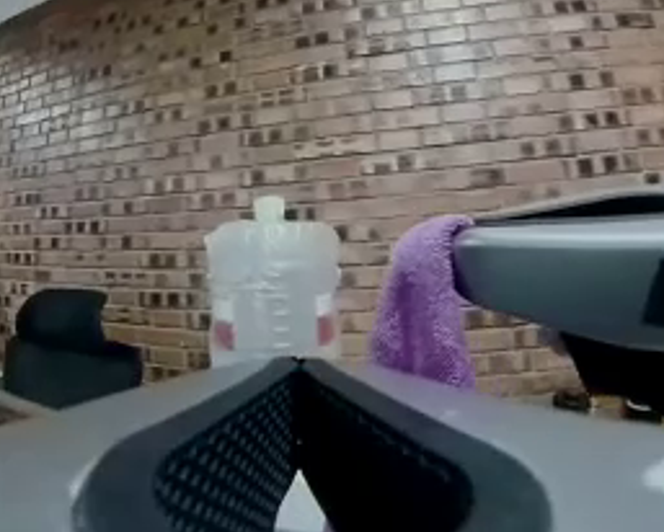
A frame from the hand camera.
The z-distance from the camera to pixel <629, 329> is 3.5 inches.
Looking through the camera, pixel <652, 285> is about 3.2 inches away.
Looking at pixel <585, 463> and pixel <595, 259>, the camera sits closer to pixel <585, 463>.
Depth-wise, of pixel <621, 228> and pixel <466, 499>, the nearer is pixel <466, 499>.
The photo places pixel <499, 440> at a depth of 2.4 inches.
